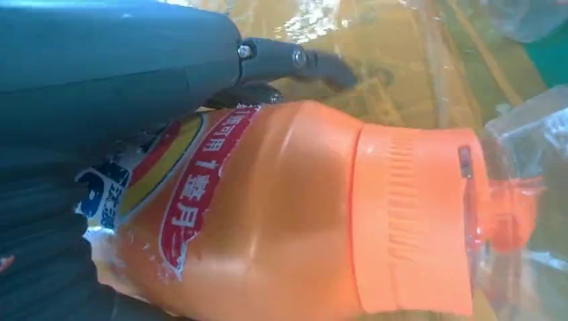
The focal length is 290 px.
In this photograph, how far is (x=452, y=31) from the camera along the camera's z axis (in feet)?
0.49

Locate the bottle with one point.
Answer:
[281,214]

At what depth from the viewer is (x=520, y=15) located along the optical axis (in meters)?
0.14
